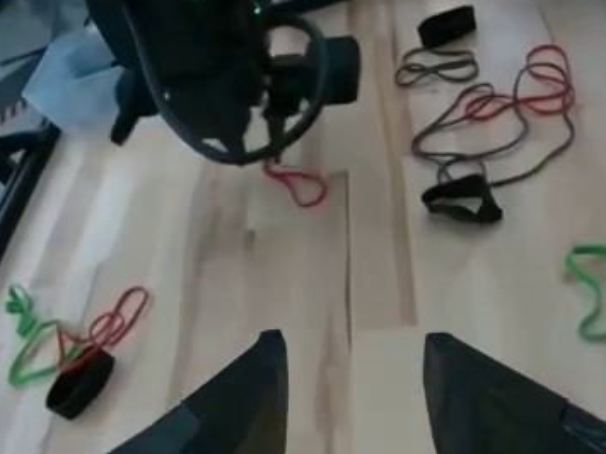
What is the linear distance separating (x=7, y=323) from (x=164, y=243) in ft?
0.518

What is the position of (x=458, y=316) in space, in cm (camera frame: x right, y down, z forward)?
(9.6, 5.6, 33.9)

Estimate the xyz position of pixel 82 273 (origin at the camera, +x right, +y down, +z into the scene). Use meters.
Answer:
(-0.196, 0.042, 0.492)

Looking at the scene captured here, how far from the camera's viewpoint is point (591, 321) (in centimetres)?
30.8

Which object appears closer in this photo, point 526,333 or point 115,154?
point 526,333

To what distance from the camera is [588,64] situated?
442 mm

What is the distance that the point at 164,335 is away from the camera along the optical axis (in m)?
0.412

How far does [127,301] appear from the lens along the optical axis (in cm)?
44.9

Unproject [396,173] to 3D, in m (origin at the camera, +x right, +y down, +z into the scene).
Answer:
(0.074, -0.042, 0.437)

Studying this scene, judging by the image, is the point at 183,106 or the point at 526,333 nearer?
the point at 526,333

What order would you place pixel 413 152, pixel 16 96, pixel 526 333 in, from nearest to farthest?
pixel 526 333
pixel 413 152
pixel 16 96

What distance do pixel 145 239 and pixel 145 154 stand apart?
12.5cm

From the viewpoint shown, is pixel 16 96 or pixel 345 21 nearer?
pixel 345 21

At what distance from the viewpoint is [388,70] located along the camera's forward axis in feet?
1.729

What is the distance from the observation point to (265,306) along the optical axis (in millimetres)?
397

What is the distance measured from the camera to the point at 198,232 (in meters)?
0.473

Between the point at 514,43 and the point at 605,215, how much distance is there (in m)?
0.207

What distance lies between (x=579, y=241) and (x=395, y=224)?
0.402 feet

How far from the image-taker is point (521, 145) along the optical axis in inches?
16.16

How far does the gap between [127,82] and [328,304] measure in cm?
22.2

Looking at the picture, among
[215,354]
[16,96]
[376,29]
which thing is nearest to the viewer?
[215,354]

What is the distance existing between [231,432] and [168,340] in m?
0.359

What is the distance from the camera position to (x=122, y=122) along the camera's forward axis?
1.421 ft
